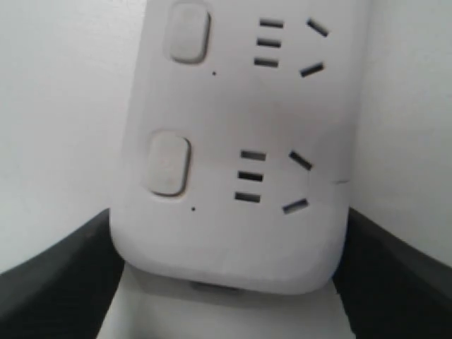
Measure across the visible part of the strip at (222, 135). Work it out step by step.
Physical span: about 6.6 cm
Endpoints: (125, 126), (351, 149)
Span in the image = sqrt((351 - 125)^2 + (149 - 126)^2) = 227 px
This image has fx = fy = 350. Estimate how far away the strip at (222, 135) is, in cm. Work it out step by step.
Distance = focal length * physical span / span in the image = 350 * 6.6 / 227 = 10.2 cm
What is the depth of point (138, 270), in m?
0.126
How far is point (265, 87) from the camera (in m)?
0.103
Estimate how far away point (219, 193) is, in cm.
9.8
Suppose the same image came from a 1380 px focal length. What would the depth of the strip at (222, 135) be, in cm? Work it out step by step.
Distance = focal length * physical span / span in the image = 1380 * 6.6 / 227 = 40.1 cm
